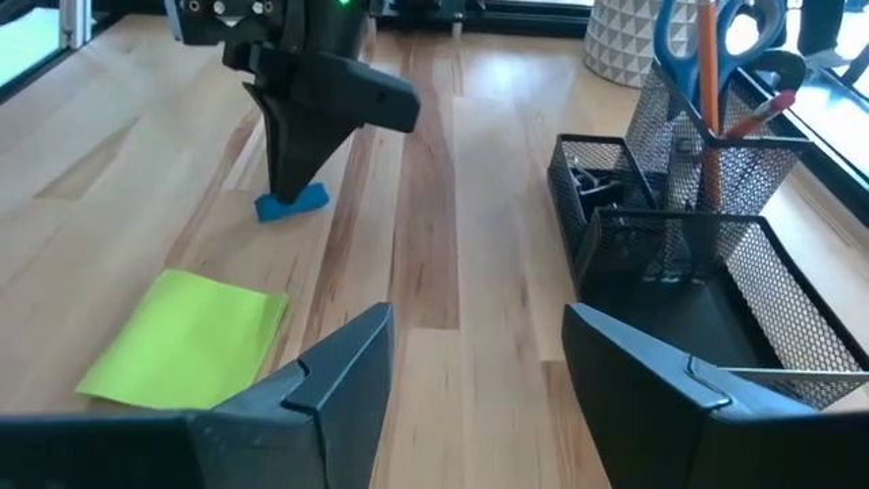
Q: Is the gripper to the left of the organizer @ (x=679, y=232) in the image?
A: yep
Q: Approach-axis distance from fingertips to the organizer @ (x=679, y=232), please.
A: 0.154 m
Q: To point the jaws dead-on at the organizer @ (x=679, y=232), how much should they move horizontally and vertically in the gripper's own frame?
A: 0.131 m right, 0.030 m down
